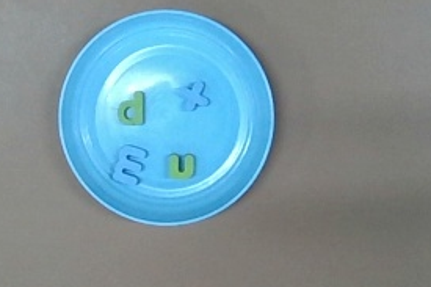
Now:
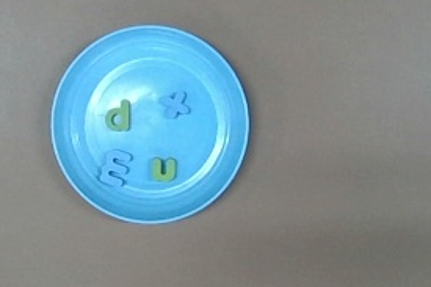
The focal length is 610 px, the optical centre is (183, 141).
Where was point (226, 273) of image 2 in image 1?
[250, 276]
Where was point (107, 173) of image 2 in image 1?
[120, 171]
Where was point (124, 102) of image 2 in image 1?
[138, 94]
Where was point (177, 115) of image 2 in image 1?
[196, 107]
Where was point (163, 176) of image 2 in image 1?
[181, 173]
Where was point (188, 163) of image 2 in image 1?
[208, 160]
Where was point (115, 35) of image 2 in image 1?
[126, 21]
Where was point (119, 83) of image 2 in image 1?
[132, 73]
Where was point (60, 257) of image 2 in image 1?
[72, 260]
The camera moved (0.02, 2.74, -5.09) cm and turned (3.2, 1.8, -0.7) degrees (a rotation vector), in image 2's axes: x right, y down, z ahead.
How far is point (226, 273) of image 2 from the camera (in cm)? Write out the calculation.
Match in image 1: (250, 276)
Lens distortion: small
With the camera's turn undone = (250, 276) rotated by (-3.2, -1.8, 0.7) degrees = (230, 312)
Shift in y = 312 − 273 = 39 px
Pixels from centre = 312 − 141 = 171 px
Depth = (focal length × move down − pixels from centre × move ahead) / shift = (610 × 2.74 − 171 × (-5.09)) / 39 = (1671.4 − (-870.39)) / 39 = 2541.79 / 39 = 65.2 cm
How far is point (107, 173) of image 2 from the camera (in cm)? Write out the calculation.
Match in image 1: (120, 171)
Lens distortion: small
With the camera's turn undone = (120, 171) rotated by (-3.2, -1.8, 0.7) degrees = (100, 205)
Shift in y = 205 − 173 = 32 px
Pixels from centre = 205 − 141 = 64 px
Depth = (focal length × move down − pixels from centre × move ahead) / shift = (610 × 2.74 − 64 × (-5.09)) / 32 = (1671.4 − (-325.76)) / 32 = 1997.16 / 32 = 62.4 cm
